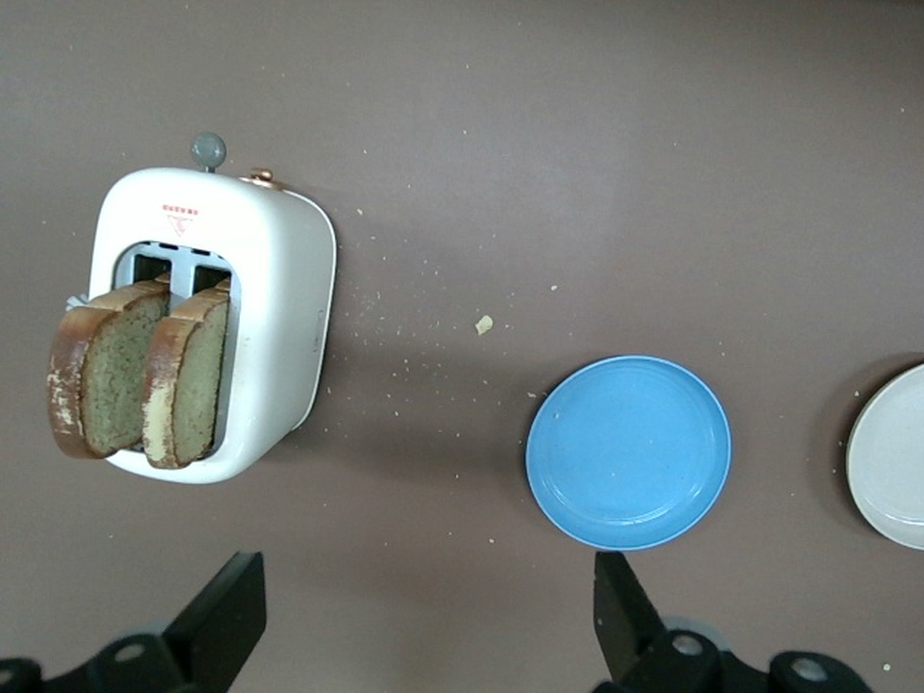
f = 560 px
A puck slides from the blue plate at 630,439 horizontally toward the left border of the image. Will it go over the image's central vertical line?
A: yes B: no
A

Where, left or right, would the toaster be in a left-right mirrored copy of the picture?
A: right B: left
A

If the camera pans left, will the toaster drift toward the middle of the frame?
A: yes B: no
A

